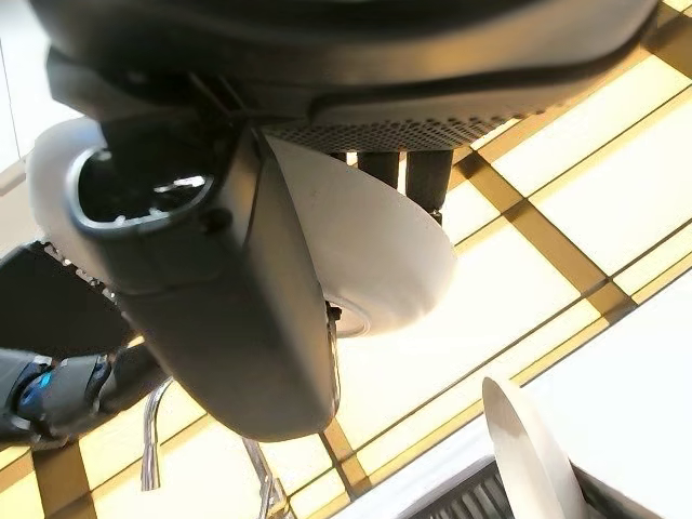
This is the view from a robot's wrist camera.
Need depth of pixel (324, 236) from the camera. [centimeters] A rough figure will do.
Around 10 cm.
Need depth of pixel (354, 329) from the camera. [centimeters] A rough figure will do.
Around 14 cm.
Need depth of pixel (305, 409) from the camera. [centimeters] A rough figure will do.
Around 8 cm.
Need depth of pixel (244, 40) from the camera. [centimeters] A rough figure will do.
Around 4 cm.
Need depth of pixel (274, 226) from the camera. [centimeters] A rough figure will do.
Around 7 cm.
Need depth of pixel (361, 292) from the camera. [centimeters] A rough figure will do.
Around 12 cm.
